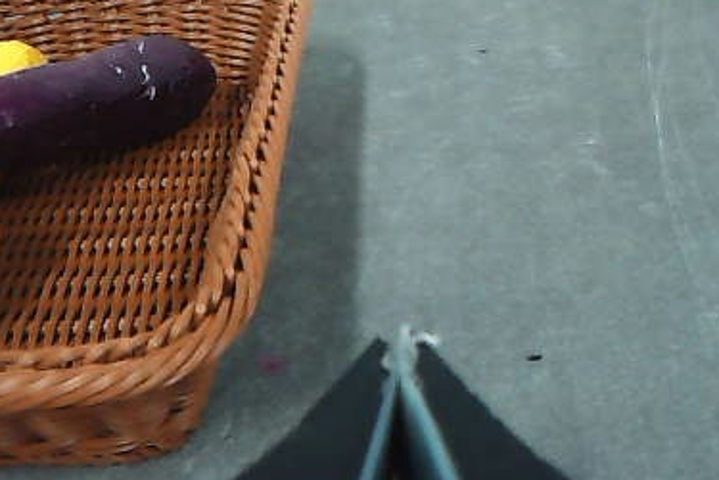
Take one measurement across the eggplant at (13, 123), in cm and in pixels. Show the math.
Real size ~ 3.5 cm
Edges: (0, 78), (25, 165)
Size in pixels = sqrt((25 - 0)**2 + (165 - 78)**2) = 91 px
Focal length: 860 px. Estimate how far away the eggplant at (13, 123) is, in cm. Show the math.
Depth = focal length * real size / size in pixels = 860 * 3.5 / 91 = 33.1 cm
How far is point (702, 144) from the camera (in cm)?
40.2
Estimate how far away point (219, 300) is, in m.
0.231
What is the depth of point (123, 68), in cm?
36.5
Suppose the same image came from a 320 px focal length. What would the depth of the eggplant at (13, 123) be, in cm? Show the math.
Depth = focal length * real size / size in pixels = 320 * 3.5 / 91 = 12.3 cm
